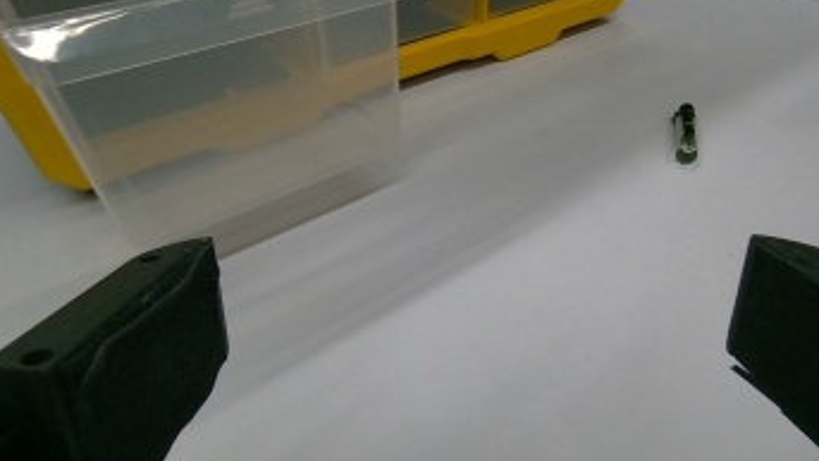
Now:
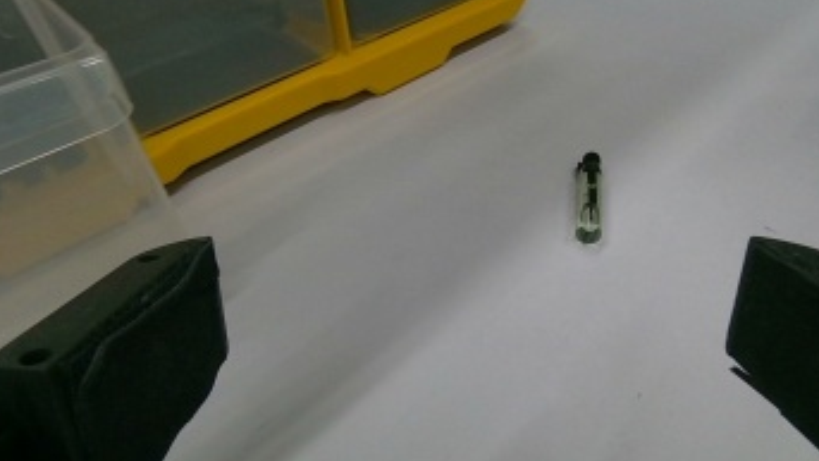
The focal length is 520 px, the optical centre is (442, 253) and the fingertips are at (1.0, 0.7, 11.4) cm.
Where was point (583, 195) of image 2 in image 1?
[681, 131]
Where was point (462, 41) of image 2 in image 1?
[570, 26]
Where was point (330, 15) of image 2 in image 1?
out of view
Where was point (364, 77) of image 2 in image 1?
[494, 42]
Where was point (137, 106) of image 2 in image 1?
[331, 39]
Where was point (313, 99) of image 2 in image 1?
[454, 54]
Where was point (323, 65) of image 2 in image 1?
[463, 29]
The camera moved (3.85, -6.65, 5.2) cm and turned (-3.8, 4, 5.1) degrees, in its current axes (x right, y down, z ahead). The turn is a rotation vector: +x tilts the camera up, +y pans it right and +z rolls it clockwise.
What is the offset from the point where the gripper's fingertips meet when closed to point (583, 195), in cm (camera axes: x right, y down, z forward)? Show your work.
In image 1: (681, 131)
Lens distortion: small
Without the rotation = (681, 131) rotated by (3.8, -4, -5.1) degrees = (629, 79)
Parallax in y = 79 - 195 = -116 px
Pixels from centre = 79 - 253 = -174 px
Depth = (focal length × move down - pixels from centre × move ahead) / parallax = (520 × (-6.65) - (-174) × 5.2) / (-116) = (-3458 - (-904.8)) / (-116) = -2553.2 / (-116) = 22.0 cm
Right of the camera = (x - centre x) × depth / focal length = (583 - 442) × 22.0 / 520 = 6.0 cm
Down from the camera = (y - centre y) × depth / focal length = (195 - 253) × 22.0 / 520 = -2.5 cm
From the fingertips = (right, down, depth) - fingertips = (6.0, -2.5, 22.0) - (1.0, 0.7, 11.4) = (5.0, -3.2, 10.6) cm
Between the fingers? no
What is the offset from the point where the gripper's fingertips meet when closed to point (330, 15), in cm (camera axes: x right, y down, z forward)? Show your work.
In image 1: out of view, so can't triangulate
Depth by eye ≈ 25.7 cm
Right of the camera = (x - centre x) × depth / focal length = (330 - 442) × 25.7 / 520 = -5.5 cm
Down from the camera = (y - centre y) × depth / focal length = (15 - 253) × 25.7 / 520 = -11.8 cm
From the fingertips = (right, down, depth) - fingertips = (-5.5, -11.8, 25.7) - (1.0, 0.7, 11.4) = (-6.5, -12.5, 14.3) cm
Between the fingers? no
